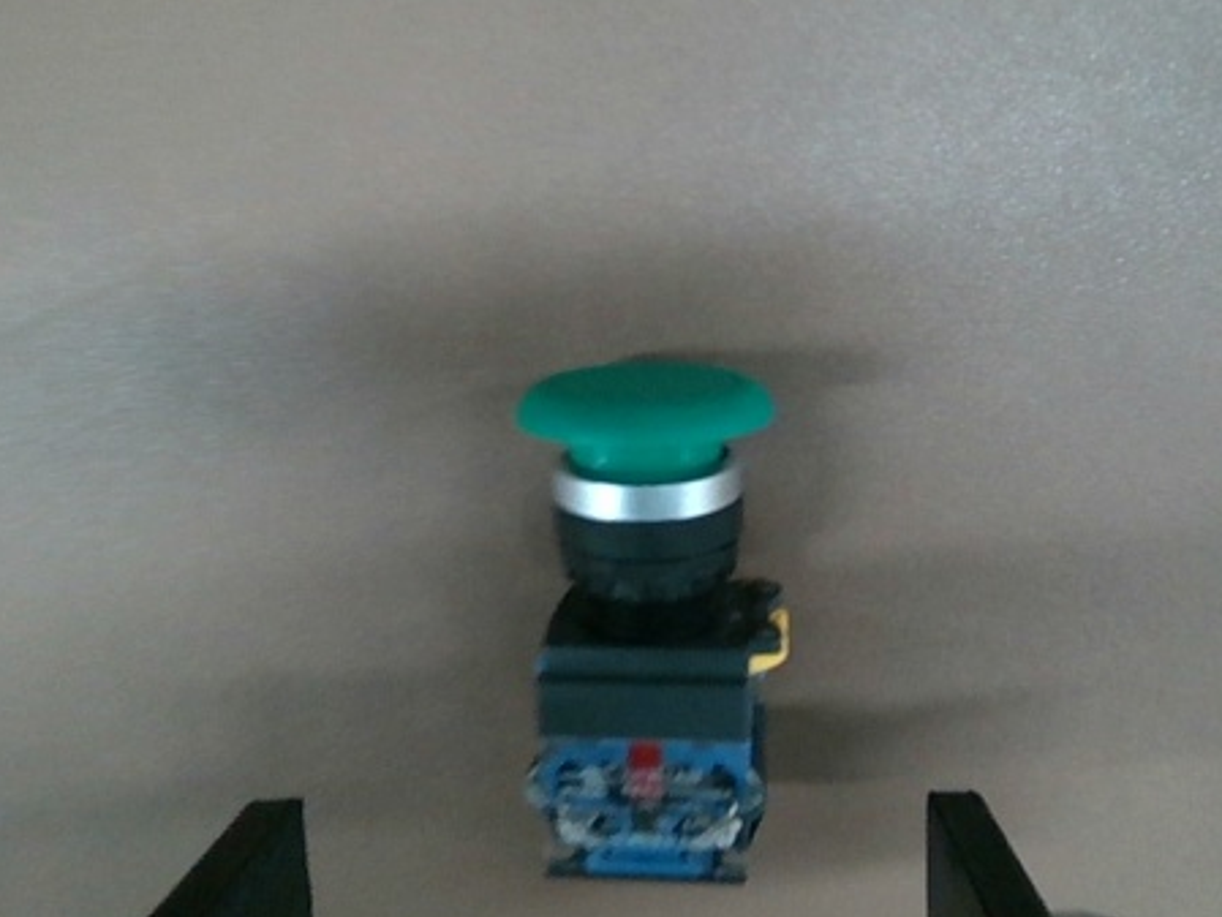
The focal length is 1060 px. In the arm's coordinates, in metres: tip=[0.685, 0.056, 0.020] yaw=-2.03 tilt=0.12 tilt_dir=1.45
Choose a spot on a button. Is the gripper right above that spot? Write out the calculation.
Button: pixel (640, 673)
Where the gripper would land: (617, 814)
Error right in the image ≈ 0.005 m
Error up in the image ≈ 0.025 m
Image right, in the arm's axes = (cos(yaw), sin(yaw)) = (cos(-2.03), sin(-2.03)) = (-0.443, -0.896)
Image up, in the arm's axes = (-sin(yaw), cos(yaw)) = (0.896, -0.443)
Move = error right * image right + error up * image up = 0.005 * (-0.443, -0.896) + 0.025 * (0.896, -0.443) = (0.020, -0.016) m
New position = tip + move = (0.685, 0.056) + (0.020, -0.016) = (0.705, 0.040) m
Length of the move = sqrt(0.020^2 + (-0.016)^2) = 0.026 m
Lined up (within 0.02 m)? 0.026 >= 0.02, so no
